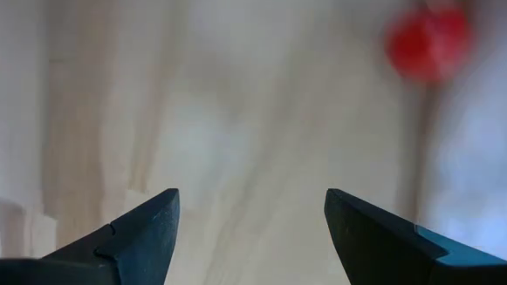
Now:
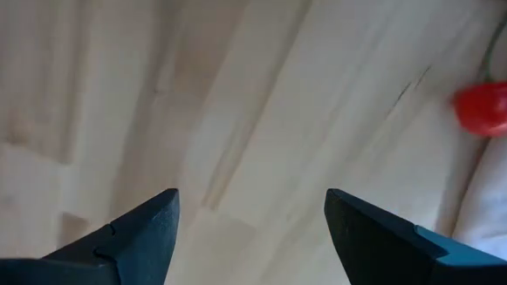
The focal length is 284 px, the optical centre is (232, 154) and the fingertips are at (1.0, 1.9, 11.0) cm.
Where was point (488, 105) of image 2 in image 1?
[424, 44]
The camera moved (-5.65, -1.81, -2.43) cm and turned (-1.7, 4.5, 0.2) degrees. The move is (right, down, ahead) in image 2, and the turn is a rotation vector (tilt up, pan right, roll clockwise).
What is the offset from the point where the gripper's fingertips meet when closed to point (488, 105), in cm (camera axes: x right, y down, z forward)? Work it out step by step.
Same point in image 1: (424, 44)
Lens distortion: small
With the camera's turn undone = (424, 44) rotated by (1.7, -4.5, -0.2) degrees = (395, 39)
Disparity in x = 395 - 488 = -93 px
Pixels from centre = 395 - 232 = 163 px
Depth = (focal length × move right - pixels from centre × move ahead) / disparity = (284 × (-5.65) - 163 × (-2.43)) / (-93) = (-1604.6 - (-396.09)) / (-93) = -1208.51 / (-93) = 13.0 cm
Right of the camera ≈ 11.9 cm
Down from the camera ≈ -2.2 cm
From the fingertips = (right, down, depth) - fingertips = (11.9, -2.2, 13.0) - (1.0, 1.9, 11.0) = (10.9, -4.1, 2.0) cm
Between the fingers? no
